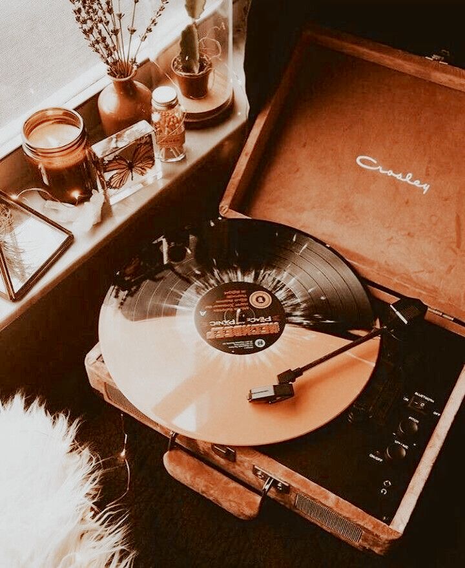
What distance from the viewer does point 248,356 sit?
88 cm

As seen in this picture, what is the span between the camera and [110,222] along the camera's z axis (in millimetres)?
1037

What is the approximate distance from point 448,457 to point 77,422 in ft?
2.49

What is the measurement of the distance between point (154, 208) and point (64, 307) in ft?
0.86

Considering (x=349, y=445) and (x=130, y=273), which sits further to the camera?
(x=130, y=273)

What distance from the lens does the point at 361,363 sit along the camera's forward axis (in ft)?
2.82

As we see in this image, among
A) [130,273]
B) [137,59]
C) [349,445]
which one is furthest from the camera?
[137,59]

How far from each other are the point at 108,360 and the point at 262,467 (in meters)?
0.28

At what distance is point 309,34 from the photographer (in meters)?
1.07

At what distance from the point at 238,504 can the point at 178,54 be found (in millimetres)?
862

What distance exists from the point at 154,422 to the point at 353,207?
1.71 ft

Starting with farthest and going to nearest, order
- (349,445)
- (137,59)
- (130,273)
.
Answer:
(137,59)
(130,273)
(349,445)

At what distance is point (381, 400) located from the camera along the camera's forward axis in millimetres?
848

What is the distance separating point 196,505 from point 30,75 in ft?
2.95

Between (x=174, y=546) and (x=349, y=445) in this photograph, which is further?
(x=174, y=546)

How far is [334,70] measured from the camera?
1.07 metres

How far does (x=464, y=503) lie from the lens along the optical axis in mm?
1094

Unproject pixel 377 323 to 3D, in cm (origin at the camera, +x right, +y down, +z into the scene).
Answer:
(23, 6, 90)

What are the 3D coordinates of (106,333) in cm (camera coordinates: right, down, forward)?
(-20, 8, 89)

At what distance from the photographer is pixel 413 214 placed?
3.29 feet

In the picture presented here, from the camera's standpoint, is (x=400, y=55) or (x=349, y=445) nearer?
(x=349, y=445)

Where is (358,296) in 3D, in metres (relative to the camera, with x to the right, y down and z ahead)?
(0.21, 0.02, 0.93)

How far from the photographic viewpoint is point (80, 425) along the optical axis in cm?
117
